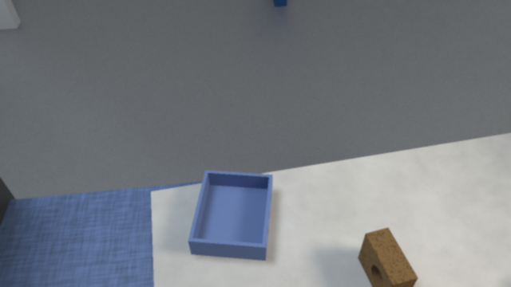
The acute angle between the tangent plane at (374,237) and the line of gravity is 90 deg.
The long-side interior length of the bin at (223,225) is 4.8 inches.
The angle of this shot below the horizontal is 46 deg.
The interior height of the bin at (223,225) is 1.2 inches.
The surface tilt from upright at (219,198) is 90 deg.
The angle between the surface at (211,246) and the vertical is 2 deg.
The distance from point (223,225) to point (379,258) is 9.2 inches.
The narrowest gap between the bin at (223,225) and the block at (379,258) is 5.2 inches.
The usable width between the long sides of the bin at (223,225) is 3.9 inches.
